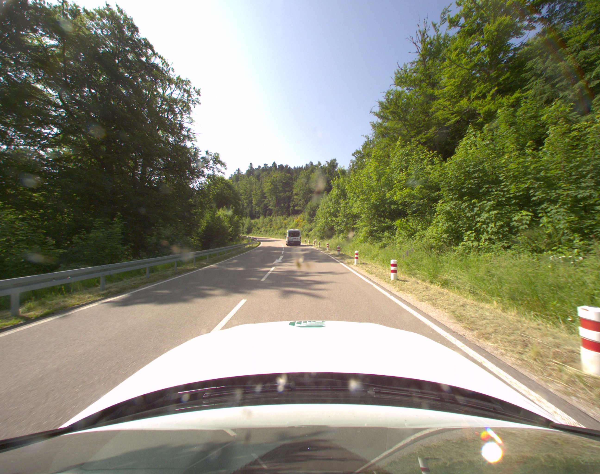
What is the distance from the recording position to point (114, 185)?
22.3 metres

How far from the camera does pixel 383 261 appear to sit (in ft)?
42.1

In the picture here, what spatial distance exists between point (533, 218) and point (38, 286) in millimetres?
14895

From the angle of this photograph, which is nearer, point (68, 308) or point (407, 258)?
point (68, 308)

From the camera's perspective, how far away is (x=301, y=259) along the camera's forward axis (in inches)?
586

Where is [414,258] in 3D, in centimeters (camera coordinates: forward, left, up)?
(1016, -499, -102)

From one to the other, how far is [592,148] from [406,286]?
6298mm

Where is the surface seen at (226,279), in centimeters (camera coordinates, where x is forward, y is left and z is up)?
(834, 289, -159)

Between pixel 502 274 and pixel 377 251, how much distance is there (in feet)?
30.2

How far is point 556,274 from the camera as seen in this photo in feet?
14.2

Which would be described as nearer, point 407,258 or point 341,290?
point 341,290

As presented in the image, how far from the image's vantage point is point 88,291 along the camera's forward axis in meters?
6.54

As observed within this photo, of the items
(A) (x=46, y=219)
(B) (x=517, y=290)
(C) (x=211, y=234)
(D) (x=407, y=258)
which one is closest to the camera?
(B) (x=517, y=290)

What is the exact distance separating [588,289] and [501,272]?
1.57 m

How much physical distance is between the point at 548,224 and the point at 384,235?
8926mm

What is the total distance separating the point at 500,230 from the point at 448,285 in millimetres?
2959

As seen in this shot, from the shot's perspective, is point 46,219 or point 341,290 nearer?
point 341,290

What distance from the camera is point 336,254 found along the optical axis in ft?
57.8

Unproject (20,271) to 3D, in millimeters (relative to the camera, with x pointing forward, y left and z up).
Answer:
(6908, 8717, -1078)

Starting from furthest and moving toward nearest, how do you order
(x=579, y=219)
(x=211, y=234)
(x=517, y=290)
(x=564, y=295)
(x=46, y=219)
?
(x=211, y=234)
(x=46, y=219)
(x=579, y=219)
(x=517, y=290)
(x=564, y=295)

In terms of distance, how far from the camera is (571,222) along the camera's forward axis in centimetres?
623

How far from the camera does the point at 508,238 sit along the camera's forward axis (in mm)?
7693

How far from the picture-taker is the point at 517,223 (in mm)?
7723
